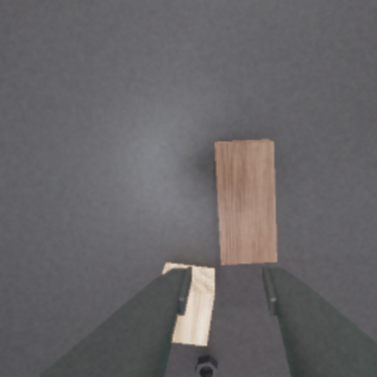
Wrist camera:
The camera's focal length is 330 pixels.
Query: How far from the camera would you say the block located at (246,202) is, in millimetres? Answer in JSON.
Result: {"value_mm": 216}
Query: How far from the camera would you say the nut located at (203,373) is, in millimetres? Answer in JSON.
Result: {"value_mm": 271}
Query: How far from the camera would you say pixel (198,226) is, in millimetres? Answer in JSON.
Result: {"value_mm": 248}
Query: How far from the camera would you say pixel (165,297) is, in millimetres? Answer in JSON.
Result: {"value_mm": 115}
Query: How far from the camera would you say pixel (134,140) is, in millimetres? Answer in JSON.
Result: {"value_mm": 238}
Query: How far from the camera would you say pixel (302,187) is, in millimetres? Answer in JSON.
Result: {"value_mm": 235}
